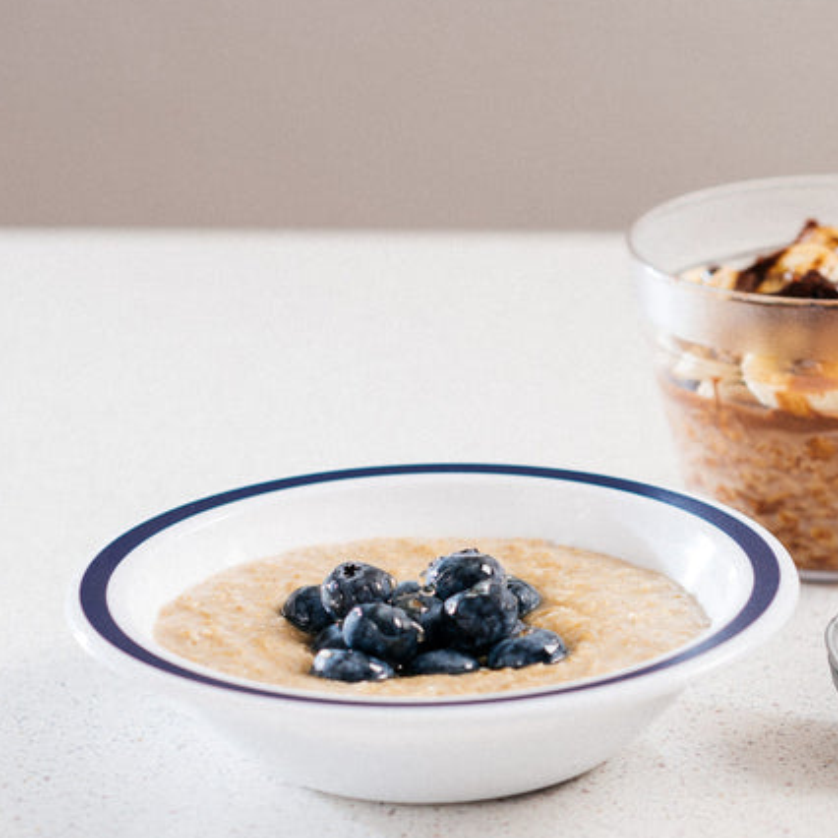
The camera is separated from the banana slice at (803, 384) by 673 millimetres.
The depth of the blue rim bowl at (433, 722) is 539 millimetres.
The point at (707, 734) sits 606 millimetres from the camera.
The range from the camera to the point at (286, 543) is 629 millimetres.
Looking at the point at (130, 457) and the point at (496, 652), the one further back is the point at (130, 457).
